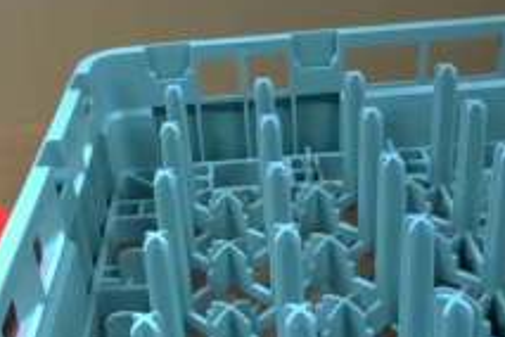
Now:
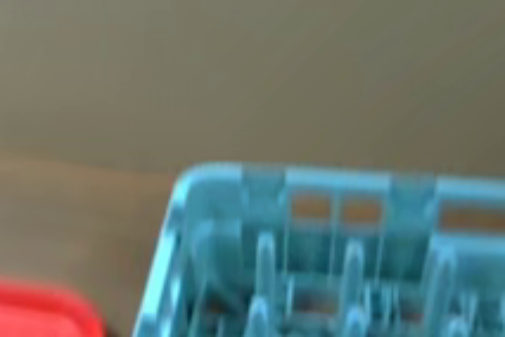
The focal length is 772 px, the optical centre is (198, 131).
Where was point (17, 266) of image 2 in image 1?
out of view
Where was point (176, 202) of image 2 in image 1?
[80, 73]
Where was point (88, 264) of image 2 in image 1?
[2, 190]
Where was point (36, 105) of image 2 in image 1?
out of view
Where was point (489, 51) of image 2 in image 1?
out of view
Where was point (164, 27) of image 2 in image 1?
out of view
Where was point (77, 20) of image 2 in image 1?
out of view
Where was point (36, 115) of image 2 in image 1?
out of view
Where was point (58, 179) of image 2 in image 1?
out of view
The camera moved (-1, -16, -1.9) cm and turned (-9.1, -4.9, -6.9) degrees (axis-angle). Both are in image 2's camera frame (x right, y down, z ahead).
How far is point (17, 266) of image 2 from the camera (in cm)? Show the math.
In image 1: out of view, so can't triangulate
Estimated depth ≈ 57.8 cm
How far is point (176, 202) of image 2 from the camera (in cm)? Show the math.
In image 1: (80, 73)
Lens distortion: small
Corrected for the turn = (80, 73) rotated by (9.1, 4.9, 6.9) degrees = (160, -62)
Parallax in y = -62 - 202 = -264 px
Pixels from centre = -62 - 131 = -193 px
Depth = (focal length · move down - pixels from centre · move ahead) / parallax = (772 · (-16) - (-193) · (-1.9)) / (-264) = (-12352 - 366.7) / (-264) = -12718.7 / (-264) = 48.2 cm
